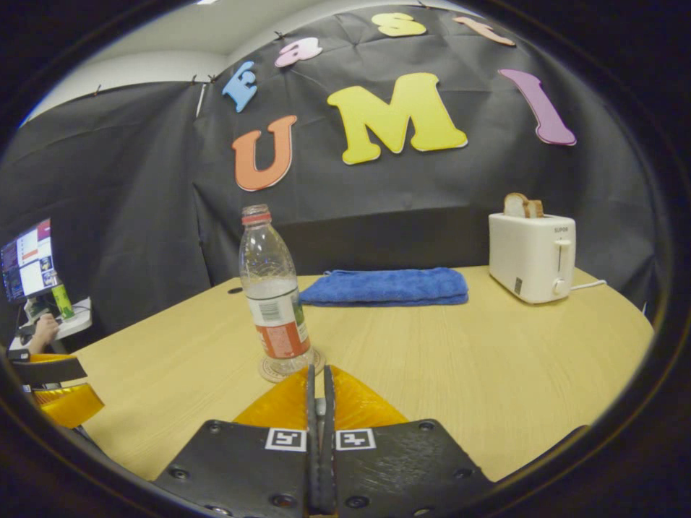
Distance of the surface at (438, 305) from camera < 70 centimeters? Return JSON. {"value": true}
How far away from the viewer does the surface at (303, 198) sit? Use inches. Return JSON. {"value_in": 28.2}
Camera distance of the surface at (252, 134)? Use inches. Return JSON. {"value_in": 30.7}
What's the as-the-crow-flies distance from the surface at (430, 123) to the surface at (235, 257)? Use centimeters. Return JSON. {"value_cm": 89.6}
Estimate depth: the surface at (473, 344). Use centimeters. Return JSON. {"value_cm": 26.3}
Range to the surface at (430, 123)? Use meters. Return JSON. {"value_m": 0.503}
